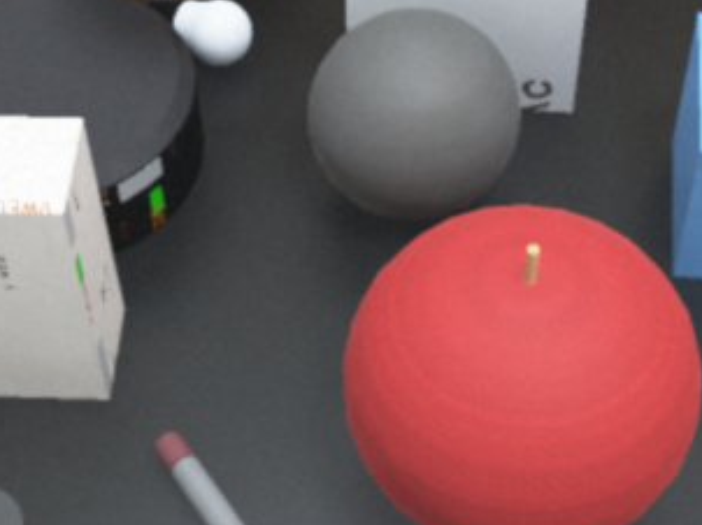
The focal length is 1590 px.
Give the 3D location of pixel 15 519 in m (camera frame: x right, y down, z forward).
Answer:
(-0.077, 0.059, 0.359)

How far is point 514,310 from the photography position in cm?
33.3

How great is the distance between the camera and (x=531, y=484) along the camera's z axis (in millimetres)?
331

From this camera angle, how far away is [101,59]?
0.44 meters

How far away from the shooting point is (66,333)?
1.268 ft

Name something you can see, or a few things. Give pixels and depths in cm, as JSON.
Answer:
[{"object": "bulb", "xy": [205, 26], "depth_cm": 47.1}]

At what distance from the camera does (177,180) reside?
437 mm

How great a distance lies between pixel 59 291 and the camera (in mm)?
373

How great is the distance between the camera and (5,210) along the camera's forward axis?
1.153ft

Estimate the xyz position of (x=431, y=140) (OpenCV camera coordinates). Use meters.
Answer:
(0.020, -0.031, 0.404)

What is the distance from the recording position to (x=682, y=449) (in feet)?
1.14
